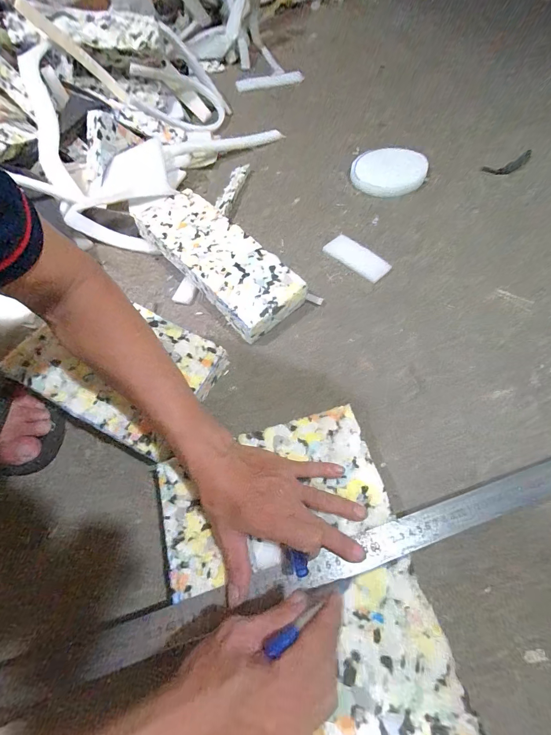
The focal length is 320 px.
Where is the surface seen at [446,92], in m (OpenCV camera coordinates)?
(0.397, -0.636, 0.734)

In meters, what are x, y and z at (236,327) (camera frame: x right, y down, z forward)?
(-0.059, -0.060, 0.473)

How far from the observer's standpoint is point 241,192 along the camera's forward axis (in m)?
0.63

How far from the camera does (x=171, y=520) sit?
1.052 feet

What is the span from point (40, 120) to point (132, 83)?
8.65 inches

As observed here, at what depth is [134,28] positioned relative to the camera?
24.97 inches

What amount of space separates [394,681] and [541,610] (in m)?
0.18

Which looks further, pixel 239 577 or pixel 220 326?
pixel 220 326

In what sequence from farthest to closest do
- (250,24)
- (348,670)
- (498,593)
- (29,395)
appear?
(250,24) → (29,395) → (498,593) → (348,670)

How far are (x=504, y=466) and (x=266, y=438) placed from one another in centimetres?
29.4

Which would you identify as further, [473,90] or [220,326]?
[473,90]

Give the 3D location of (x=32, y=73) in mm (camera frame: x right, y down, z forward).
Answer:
(-471, -570, 615)

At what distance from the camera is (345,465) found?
34.6cm

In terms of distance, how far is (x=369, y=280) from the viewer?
0.54m

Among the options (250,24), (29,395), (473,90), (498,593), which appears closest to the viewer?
(498,593)

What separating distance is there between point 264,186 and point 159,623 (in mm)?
725

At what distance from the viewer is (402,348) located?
0.47 meters

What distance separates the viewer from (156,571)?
33.7 centimetres

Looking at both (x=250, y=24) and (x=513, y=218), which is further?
(x=250, y=24)

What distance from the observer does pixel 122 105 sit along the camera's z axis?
26.49 inches

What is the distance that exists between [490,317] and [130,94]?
84.8 cm

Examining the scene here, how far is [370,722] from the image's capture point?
0.824 feet

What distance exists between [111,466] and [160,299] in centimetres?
26.3
